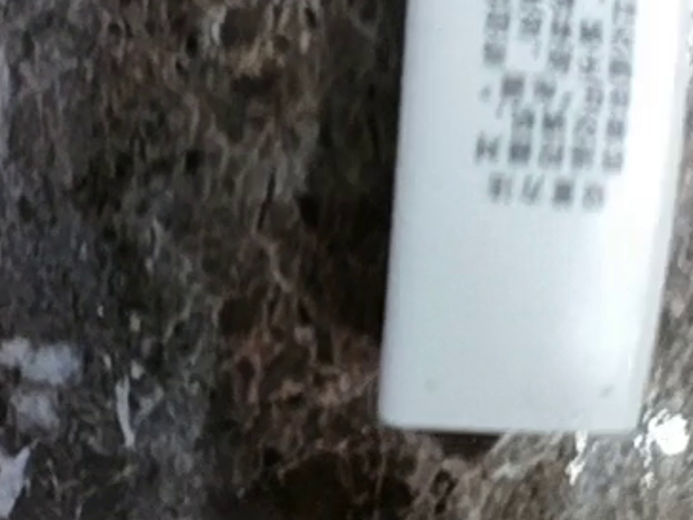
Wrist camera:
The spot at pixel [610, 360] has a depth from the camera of 6 cm.
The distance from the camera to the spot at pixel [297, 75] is 8 cm.
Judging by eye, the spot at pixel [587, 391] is 6 cm from the camera.
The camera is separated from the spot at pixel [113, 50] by 8 cm.
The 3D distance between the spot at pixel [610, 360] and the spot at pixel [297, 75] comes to 5 cm.
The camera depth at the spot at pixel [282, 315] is 9 cm.
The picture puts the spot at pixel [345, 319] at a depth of 9 cm.
